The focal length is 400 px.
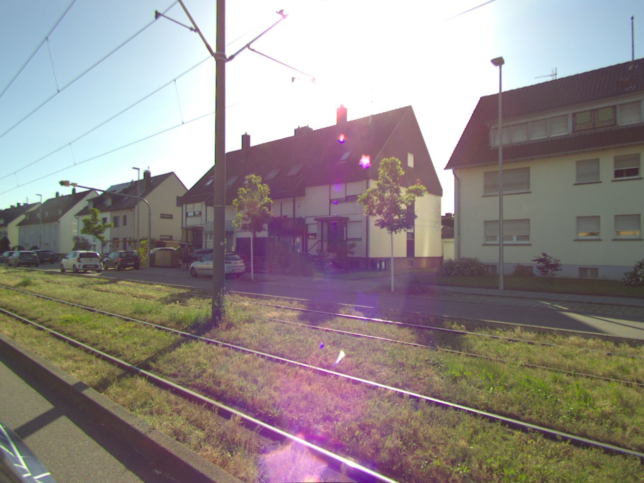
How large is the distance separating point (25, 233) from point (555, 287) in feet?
297

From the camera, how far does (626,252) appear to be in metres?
17.7

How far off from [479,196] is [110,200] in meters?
50.8

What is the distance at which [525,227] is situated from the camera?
812 inches

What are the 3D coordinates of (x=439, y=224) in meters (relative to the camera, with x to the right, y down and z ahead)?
(10.37, -1.47, 35.16)

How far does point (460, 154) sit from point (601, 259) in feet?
28.8

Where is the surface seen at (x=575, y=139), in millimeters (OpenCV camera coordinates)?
(12035, -4706, 18868)

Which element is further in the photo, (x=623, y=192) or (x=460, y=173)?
(x=460, y=173)

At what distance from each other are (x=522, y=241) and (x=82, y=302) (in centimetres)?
1961

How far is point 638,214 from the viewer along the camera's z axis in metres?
17.5

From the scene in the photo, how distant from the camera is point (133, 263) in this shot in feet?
100

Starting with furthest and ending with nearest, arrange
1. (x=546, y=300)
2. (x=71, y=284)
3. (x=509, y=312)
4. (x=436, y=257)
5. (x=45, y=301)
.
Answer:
(x=436, y=257) → (x=71, y=284) → (x=546, y=300) → (x=45, y=301) → (x=509, y=312)

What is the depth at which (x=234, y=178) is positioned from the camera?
3838 centimetres

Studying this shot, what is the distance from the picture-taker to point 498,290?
1460 cm

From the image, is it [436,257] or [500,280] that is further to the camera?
[436,257]

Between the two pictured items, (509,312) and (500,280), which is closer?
(509,312)

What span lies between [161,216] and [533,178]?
45283 mm

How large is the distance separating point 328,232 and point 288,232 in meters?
3.33

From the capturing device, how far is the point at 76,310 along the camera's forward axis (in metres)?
9.48

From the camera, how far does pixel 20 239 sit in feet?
262

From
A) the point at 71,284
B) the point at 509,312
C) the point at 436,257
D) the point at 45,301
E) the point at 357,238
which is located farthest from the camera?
the point at 436,257

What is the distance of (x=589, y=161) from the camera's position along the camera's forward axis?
61.6ft

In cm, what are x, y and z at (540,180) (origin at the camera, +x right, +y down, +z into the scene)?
(1104, -299, 2009)
